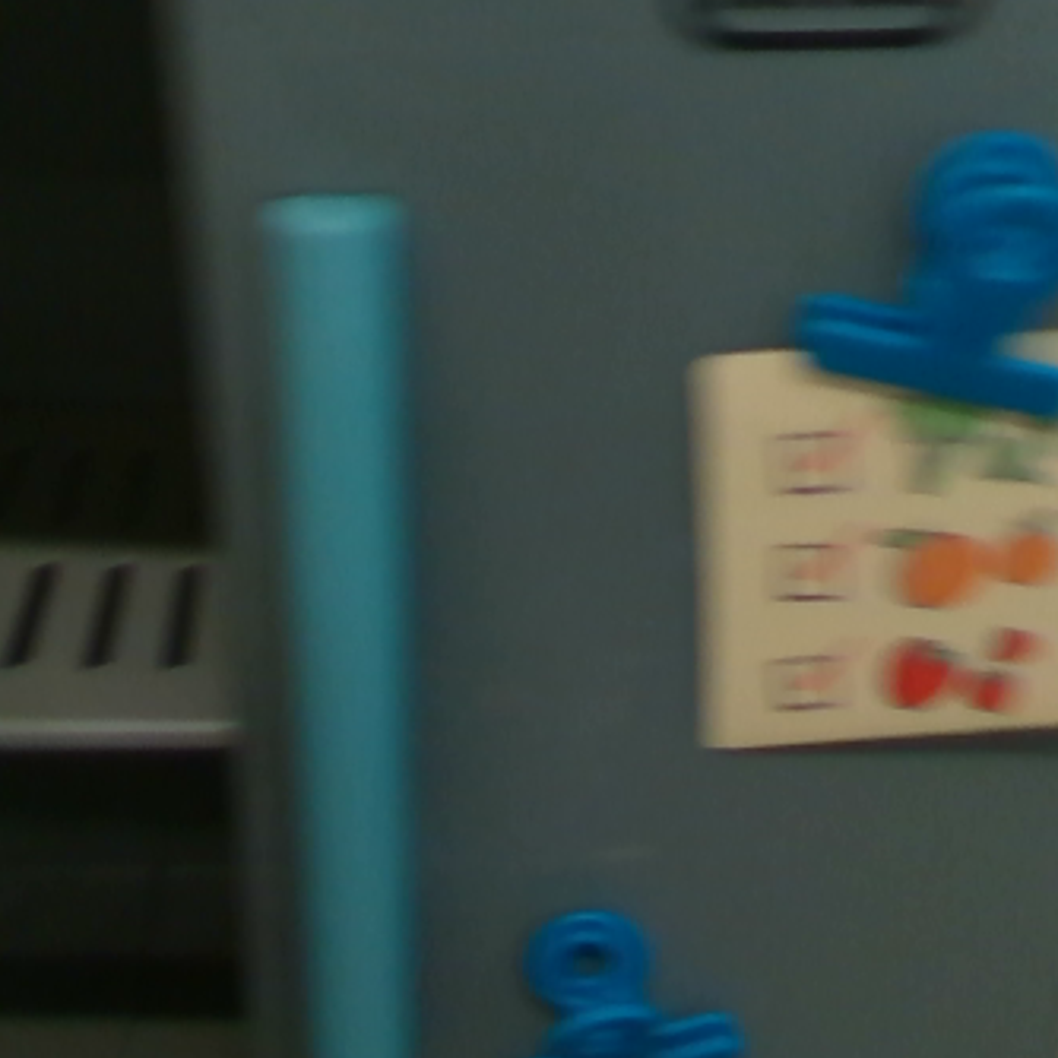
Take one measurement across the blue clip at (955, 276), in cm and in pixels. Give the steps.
Physical span: about 4.4 cm
Edge pixels: (932, 398), (983, 133)
Apparent span = sqrt((983 - 932)^2 + (398 - 133)^2) = 270 px
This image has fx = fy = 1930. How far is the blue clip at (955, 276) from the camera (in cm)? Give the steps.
Distance = focal length * physical span / apparent span = 1930 * 4.4 / 270 = 31.5 cm
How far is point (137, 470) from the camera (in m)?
0.515
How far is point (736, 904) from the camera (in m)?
0.391
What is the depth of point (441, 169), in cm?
31.5
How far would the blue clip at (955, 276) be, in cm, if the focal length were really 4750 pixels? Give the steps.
Distance = focal length * physical span / apparent span = 4750 * 4.4 / 270 = 77.4 cm
